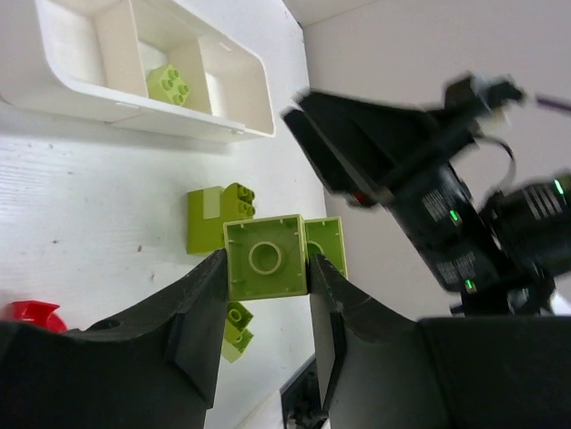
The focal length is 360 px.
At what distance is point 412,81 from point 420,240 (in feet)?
2.09

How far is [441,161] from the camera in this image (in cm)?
23.5

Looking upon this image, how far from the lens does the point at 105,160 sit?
27.1cm

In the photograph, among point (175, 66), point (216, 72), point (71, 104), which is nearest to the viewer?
point (71, 104)

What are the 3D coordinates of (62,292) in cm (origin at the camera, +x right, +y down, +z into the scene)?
(-14.2, 5.0, 22.5)

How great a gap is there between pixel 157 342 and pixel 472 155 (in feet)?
2.68

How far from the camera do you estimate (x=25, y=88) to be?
193 millimetres

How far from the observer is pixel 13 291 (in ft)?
0.66

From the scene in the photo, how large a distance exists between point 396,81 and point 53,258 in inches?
30.69

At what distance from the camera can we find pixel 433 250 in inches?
10.77

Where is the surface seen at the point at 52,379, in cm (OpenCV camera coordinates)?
(-2.6, 1.8, 3.9)

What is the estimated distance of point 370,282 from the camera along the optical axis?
2.680ft

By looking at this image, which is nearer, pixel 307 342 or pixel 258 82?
pixel 258 82

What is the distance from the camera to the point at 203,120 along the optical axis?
0.29 m

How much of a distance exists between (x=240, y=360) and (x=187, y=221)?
17.2 cm

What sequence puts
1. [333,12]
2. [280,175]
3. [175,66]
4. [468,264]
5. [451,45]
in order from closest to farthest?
[468,264]
[175,66]
[280,175]
[451,45]
[333,12]

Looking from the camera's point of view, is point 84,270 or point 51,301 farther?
point 84,270

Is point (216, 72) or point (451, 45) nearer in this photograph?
point (216, 72)

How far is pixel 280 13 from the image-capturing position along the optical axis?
710mm

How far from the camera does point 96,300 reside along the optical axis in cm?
24.7

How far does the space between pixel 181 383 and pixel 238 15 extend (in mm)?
558

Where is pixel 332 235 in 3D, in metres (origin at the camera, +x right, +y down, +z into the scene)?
(0.021, 0.009, 0.160)

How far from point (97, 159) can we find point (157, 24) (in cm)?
12.7
